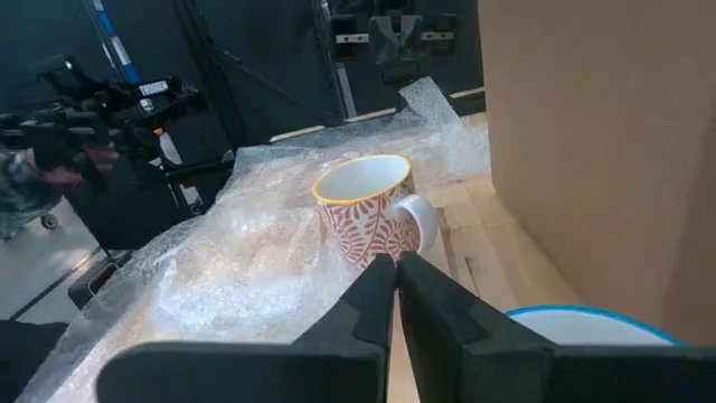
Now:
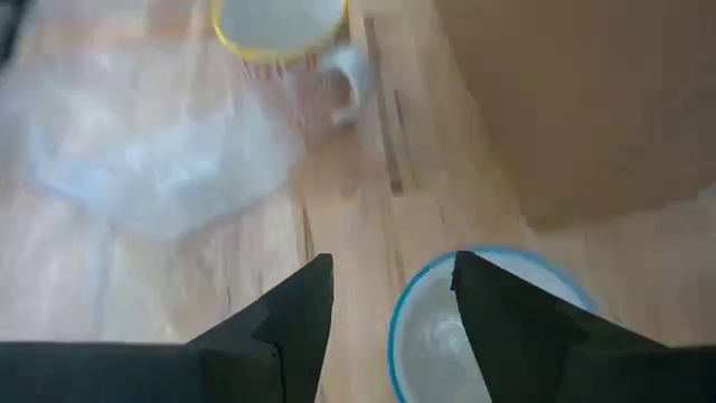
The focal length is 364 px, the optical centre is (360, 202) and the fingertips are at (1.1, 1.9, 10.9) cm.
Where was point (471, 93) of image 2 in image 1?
[542, 252]
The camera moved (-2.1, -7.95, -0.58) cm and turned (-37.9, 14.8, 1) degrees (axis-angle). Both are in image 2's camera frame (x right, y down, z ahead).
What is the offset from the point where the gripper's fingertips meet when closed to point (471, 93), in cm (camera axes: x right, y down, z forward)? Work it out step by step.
Match in image 1: (542, 252)
Lens distortion: small
Without the rotation = (542, 252) rotated by (37.9, -14.8, -1) degrees = (448, -5)
Shift in y = -5 - 93 = -98 px
Pixels from centre = -5 - 202 = -207 px
Depth = (focal length * move down - pixels from centre * move ahead) / shift = (364 * (-7.95) - (-207) * (-0.58)) / (-98) = (-2893.8 - 120.06) / (-98) = -3013.86 / (-98) = 30.8 cm
Right of the camera: about 9.5 cm
Down from the camera: about -9.3 cm
From the fingertips = (right, down, depth) - fingertips = (9.5, -9.3, 30.8) - (1.1, 1.9, 10.9) = (8.4, -11.2, 19.9) cm
Is that point where the fingertips would close? no
